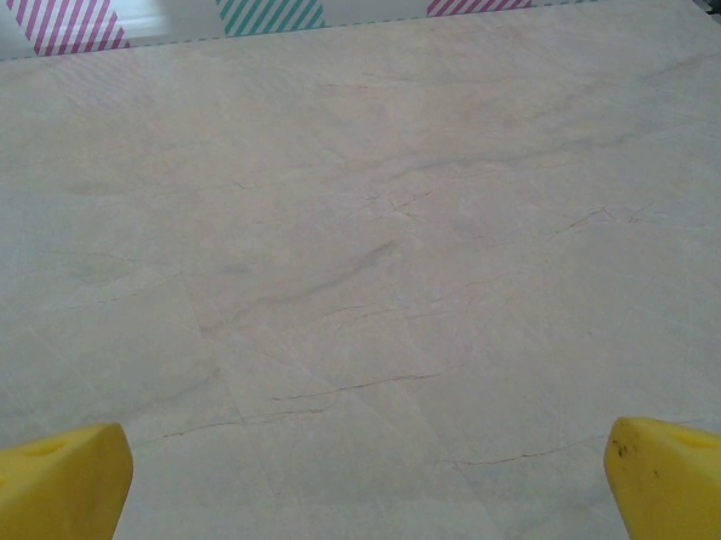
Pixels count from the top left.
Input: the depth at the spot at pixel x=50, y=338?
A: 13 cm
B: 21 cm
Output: B
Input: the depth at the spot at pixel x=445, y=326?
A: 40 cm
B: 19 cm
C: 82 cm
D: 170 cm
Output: B
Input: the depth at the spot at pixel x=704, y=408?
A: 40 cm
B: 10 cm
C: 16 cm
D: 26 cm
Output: C
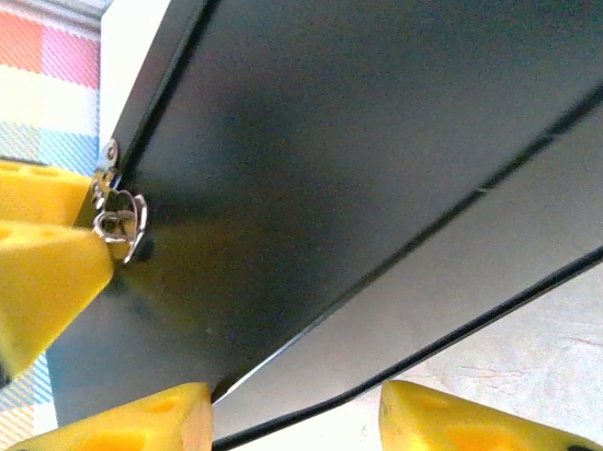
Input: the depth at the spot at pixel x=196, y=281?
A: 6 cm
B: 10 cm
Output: B
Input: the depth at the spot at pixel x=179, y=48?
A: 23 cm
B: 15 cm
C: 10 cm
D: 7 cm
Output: C
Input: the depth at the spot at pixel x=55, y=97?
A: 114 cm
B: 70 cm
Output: B
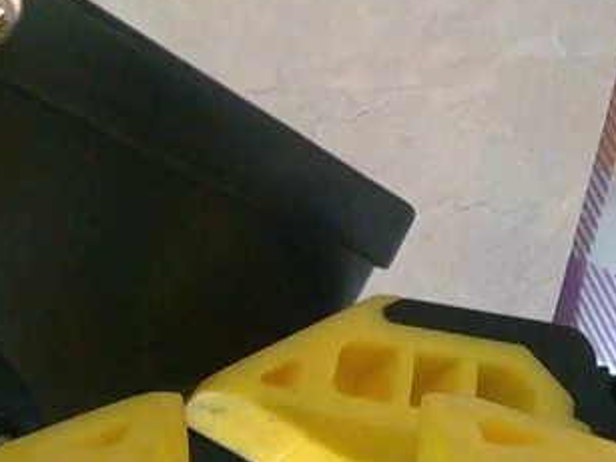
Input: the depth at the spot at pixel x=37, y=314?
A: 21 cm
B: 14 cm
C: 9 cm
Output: B
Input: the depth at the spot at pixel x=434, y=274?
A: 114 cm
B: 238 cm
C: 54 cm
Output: C
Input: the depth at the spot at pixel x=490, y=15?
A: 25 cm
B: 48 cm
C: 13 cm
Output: B
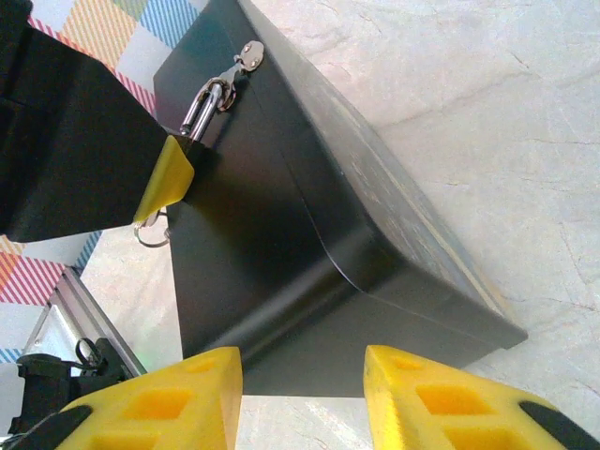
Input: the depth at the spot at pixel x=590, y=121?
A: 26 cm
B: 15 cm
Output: A
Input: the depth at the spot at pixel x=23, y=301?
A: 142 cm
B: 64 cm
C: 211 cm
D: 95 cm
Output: B
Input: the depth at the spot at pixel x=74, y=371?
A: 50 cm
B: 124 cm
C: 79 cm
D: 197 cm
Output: A
